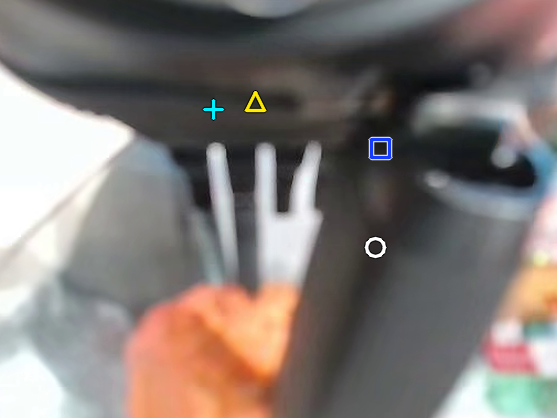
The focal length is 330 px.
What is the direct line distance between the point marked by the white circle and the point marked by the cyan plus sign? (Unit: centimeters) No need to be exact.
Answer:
The Euclidean distance from the point marked by the white circle to the point marked by the cyan plus sign measures 4 centimeters.
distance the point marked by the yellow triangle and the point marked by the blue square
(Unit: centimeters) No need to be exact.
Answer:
The point marked by the yellow triangle and the point marked by the blue square sit about 3 centimeters from each other.
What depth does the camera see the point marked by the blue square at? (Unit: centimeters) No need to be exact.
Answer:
The point marked by the blue square sits 7 centimeters from the camera.
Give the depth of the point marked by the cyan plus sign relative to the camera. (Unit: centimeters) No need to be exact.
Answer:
The estimated depth of the point marked by the cyan plus sign from the camera is 6 centimeters.
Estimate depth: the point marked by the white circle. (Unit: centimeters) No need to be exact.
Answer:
The point marked by the white circle has a depth from the camera of 7 centimeters.
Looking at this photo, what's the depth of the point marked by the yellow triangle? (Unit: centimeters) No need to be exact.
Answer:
Looking through the camera, the point marked by the yellow triangle is about 6 centimeters away.
